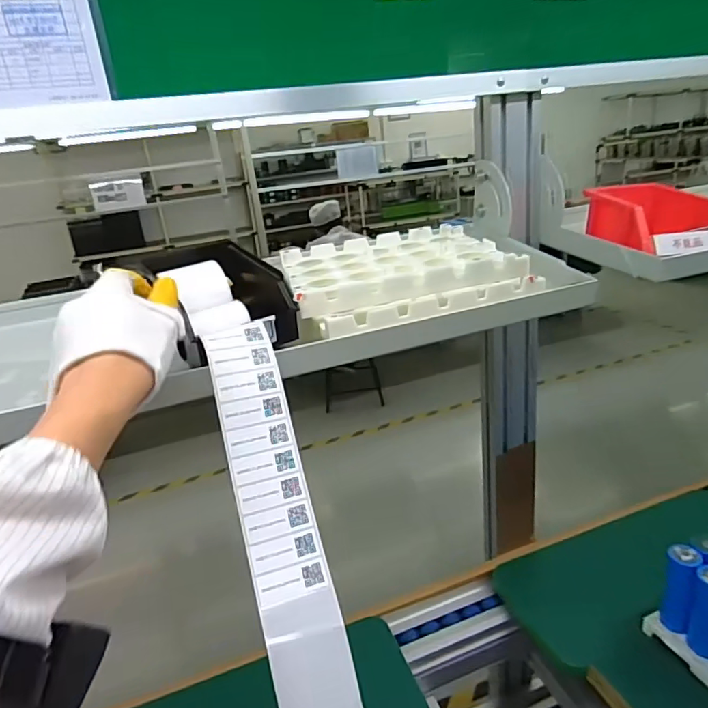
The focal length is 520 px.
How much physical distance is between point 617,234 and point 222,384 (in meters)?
0.525

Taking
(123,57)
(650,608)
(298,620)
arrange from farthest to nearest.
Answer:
(123,57)
(650,608)
(298,620)

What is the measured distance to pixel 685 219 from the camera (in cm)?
65.1

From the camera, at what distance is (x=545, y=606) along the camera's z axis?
2.695ft

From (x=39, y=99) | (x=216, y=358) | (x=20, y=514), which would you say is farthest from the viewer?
(x=39, y=99)

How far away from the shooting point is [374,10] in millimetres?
1546

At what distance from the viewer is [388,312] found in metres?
0.486

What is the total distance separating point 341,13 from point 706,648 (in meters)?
1.619

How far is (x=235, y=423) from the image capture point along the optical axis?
1.354ft

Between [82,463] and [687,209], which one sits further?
[687,209]

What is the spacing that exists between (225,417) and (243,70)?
1.321 meters

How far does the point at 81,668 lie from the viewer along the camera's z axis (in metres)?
0.275

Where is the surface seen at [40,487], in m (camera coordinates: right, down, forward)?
(-0.152, 0.064, 0.253)

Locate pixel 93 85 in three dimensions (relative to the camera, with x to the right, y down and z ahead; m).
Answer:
(-0.257, -0.266, 0.507)

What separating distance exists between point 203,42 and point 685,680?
1623 millimetres

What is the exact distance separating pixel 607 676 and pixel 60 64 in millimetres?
983

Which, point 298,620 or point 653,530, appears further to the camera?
point 653,530

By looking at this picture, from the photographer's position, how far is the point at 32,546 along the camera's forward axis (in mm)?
240

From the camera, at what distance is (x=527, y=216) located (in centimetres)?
73.9

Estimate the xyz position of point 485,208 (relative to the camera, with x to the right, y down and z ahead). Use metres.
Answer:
(0.184, -0.206, 0.724)

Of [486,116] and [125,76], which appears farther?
[125,76]

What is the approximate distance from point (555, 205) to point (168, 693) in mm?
869

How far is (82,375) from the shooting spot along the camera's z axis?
0.318 meters
